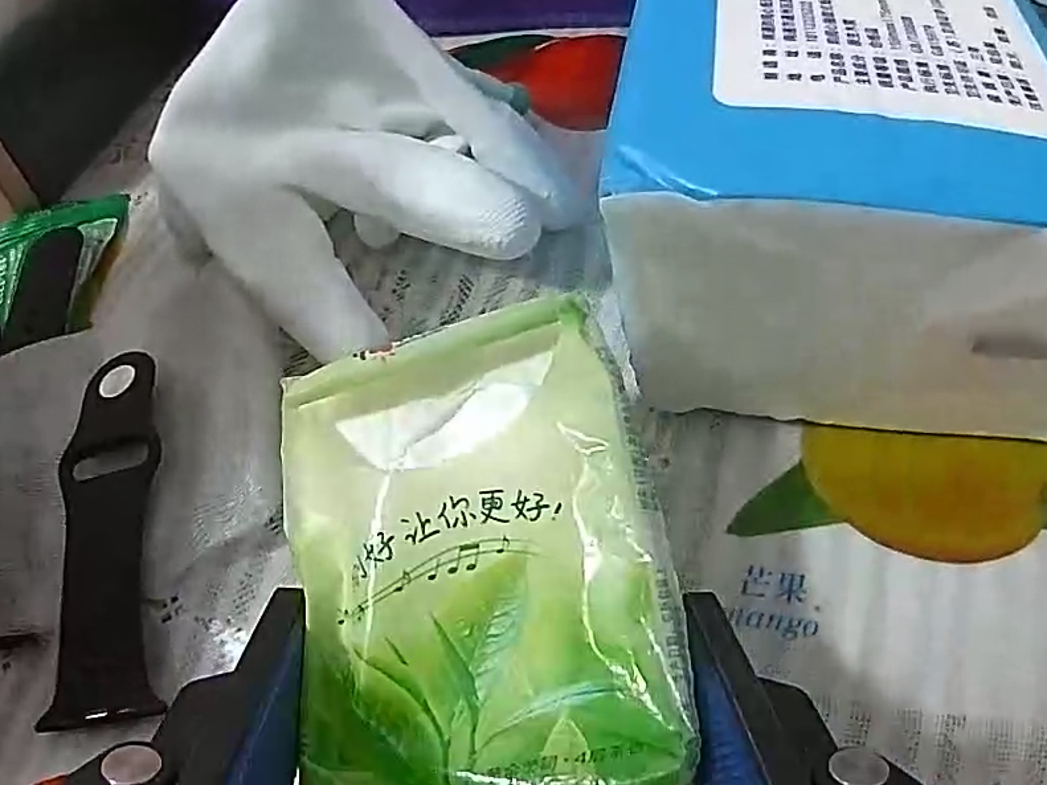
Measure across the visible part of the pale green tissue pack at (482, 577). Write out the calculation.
Real size ≈ 4.8 cm
Edges: (304, 596), (668, 558)
Size in the image = √((668 - 304)² + (596 - 558)²) = 366 px
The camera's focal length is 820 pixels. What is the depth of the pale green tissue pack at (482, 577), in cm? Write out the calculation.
Depth = focal length · real size / size in the image = 820 · 4.8 / 366 = 10.8 cm
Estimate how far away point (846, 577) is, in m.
0.13
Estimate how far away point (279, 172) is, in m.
0.20
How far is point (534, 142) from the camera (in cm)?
18.4
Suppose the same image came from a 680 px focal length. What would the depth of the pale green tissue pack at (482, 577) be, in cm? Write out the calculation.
Depth = focal length · real size / size in the image = 680 · 4.8 / 366 = 8.9 cm
